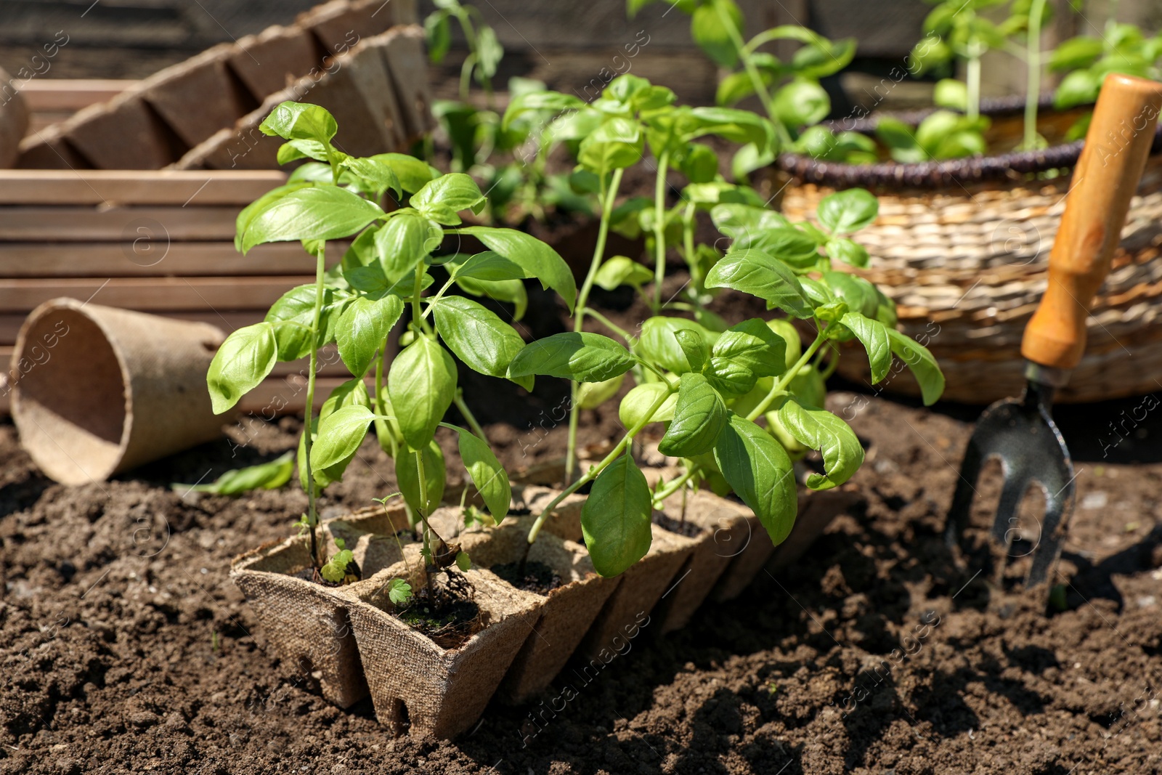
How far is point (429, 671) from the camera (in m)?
0.89
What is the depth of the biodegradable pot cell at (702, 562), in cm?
96.4
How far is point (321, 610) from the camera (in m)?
0.90
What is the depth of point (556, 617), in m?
0.92
